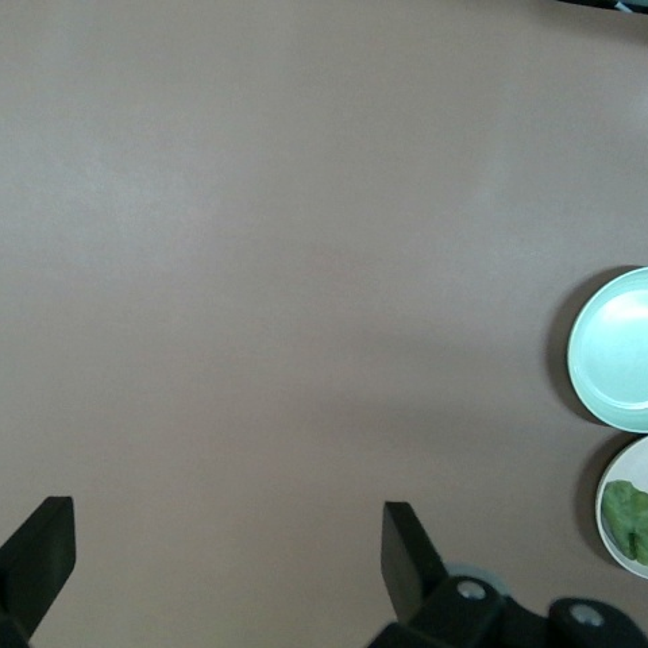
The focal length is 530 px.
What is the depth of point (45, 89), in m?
0.593
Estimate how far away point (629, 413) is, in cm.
62.4
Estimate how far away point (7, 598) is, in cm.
11.5
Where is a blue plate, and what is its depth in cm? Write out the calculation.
Pixel: (628, 351)
Edge pixels: (629, 273), (629, 429)
Size in pixels = 429 - 273 = 156 px
True size ≈ 18.7 cm
Distance from the camera = focal length * true size / size in pixels = 530 * 18.7 / 156 = 63.5 cm
